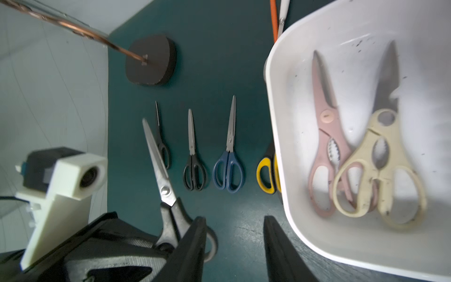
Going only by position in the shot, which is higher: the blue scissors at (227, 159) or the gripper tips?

The blue scissors at (227, 159) is higher in the shot.

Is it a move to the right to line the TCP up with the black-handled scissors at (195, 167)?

no

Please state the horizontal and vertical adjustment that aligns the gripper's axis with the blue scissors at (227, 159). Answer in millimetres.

To line the gripper up with the blue scissors at (227, 159) in its own frame, it should move 6 millimetres to the left and 79 millimetres down.

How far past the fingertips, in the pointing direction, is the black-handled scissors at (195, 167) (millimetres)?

215 millimetres more.

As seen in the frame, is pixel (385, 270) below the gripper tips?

Yes.

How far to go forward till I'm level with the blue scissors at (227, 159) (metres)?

Something like 0.190 metres.

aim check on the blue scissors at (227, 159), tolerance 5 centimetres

no

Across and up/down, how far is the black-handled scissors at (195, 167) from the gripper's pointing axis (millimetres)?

It's 77 millimetres to the left and 116 millimetres down.

